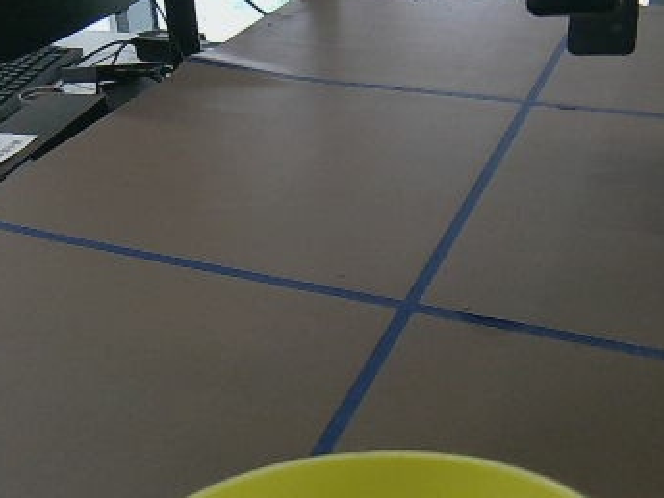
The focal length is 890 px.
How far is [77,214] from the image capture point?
724 millimetres

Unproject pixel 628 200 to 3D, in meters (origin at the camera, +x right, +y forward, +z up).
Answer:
(0.236, 0.723, 0.038)

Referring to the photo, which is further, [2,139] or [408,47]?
[408,47]

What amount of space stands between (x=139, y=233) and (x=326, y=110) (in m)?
0.286

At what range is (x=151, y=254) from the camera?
666 mm

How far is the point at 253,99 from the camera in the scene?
943 millimetres

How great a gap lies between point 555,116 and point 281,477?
2.569ft

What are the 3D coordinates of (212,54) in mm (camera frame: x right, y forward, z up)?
(-141, 1070, 228)

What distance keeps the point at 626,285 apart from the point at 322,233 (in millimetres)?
224

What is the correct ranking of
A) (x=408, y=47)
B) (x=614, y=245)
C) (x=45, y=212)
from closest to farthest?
(x=614, y=245)
(x=45, y=212)
(x=408, y=47)

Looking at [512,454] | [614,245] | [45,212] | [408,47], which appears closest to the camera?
[512,454]

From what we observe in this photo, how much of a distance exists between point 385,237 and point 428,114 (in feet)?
0.827

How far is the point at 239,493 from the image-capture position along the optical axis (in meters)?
0.148

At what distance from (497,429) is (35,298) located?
330 millimetres

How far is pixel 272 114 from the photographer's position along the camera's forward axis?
2.968 ft

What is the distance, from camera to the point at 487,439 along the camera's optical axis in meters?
0.483

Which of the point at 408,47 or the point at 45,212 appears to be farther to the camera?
the point at 408,47

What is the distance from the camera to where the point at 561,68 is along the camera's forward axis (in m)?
1.002

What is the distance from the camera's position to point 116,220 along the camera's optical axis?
716 millimetres

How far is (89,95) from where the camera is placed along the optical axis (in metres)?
1.058

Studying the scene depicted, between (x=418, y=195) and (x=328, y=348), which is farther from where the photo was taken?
(x=418, y=195)

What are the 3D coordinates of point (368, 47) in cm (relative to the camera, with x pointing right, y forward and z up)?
(4.3, 107.9, 23.8)

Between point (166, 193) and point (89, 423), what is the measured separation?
0.294m
